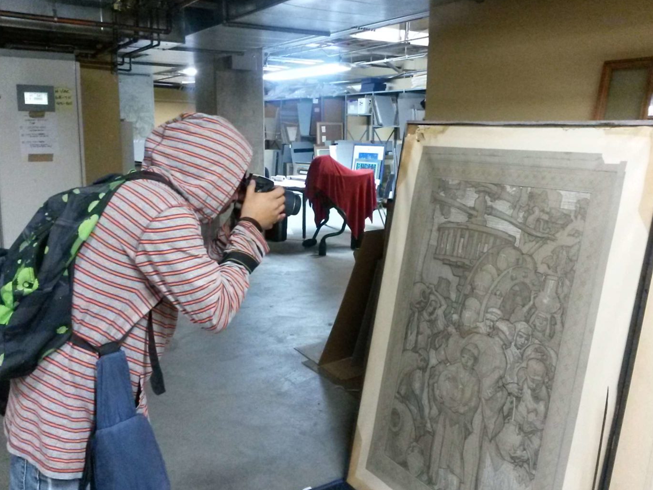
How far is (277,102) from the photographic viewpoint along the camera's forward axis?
39.5 ft

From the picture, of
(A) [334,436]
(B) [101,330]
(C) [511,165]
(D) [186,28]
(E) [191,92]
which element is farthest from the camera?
(E) [191,92]

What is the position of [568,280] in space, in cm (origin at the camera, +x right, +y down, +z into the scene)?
(60, 9, 133)

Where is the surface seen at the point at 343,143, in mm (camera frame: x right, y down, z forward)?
(283, -1639, 8693)

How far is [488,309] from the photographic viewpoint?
1499 mm

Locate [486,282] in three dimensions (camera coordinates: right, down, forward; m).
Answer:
(0.45, 0.11, 1.51)

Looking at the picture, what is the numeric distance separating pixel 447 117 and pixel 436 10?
0.55 meters

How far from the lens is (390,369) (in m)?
1.76

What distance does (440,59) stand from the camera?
2746mm

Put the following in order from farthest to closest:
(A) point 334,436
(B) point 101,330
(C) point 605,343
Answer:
(A) point 334,436 > (C) point 605,343 > (B) point 101,330

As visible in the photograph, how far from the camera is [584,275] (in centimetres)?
129

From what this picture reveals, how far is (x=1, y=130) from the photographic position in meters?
3.07

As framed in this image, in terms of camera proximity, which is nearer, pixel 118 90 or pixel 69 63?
pixel 69 63

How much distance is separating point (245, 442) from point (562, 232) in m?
1.64

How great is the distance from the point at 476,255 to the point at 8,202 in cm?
281

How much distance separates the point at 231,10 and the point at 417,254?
2.44 m

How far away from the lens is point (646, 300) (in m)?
1.20

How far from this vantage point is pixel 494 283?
58.8 inches

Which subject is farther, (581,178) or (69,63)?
(69,63)

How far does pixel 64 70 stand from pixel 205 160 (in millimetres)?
2712

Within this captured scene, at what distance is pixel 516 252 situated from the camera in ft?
4.74

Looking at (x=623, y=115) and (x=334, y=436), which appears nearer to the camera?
(x=623, y=115)

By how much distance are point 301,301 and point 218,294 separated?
329cm
